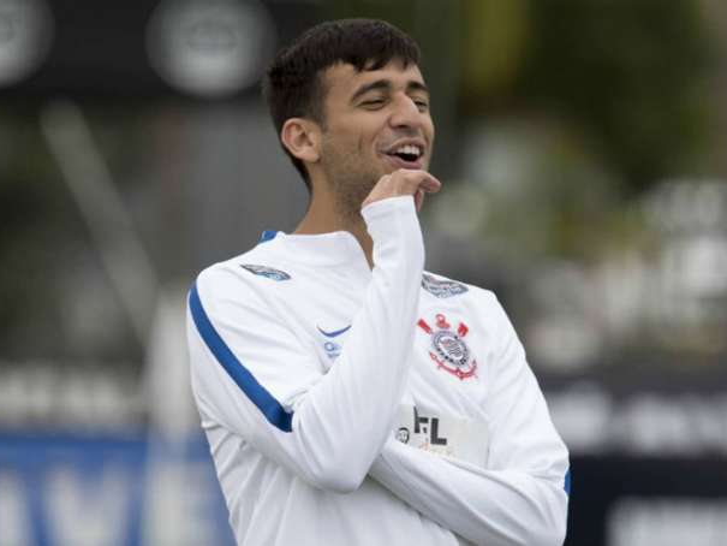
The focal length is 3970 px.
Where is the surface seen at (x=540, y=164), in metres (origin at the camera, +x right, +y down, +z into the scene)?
(2.37, -1.46, 53.13)

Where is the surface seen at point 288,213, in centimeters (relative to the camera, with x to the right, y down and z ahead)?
(-37, -29, 1964)

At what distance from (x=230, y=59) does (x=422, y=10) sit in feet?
48.9

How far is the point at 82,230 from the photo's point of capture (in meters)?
24.8

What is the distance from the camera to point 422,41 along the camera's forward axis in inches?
1215

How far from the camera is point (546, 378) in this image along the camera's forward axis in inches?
652

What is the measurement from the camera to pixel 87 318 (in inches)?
878

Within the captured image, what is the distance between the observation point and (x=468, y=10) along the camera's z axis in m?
40.0

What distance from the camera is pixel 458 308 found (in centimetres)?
675

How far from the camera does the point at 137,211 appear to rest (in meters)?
21.8

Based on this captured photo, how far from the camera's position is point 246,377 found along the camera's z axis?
20.4 feet

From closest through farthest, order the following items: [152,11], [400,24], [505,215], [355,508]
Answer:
[355,508] → [152,11] → [400,24] → [505,215]

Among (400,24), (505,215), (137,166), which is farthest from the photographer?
(505,215)

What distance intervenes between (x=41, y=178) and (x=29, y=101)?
7224 mm

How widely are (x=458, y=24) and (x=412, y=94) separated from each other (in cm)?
2887

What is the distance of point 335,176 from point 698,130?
139 ft

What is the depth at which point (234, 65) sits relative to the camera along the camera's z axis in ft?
60.8

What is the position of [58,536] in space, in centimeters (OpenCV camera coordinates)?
(-124, 107, 1608)

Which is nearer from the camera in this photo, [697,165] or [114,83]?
[114,83]

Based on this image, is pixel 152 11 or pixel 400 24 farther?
pixel 400 24

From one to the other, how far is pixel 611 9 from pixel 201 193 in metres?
26.7

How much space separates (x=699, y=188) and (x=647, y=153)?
7208 millimetres

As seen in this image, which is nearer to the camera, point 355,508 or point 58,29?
point 355,508
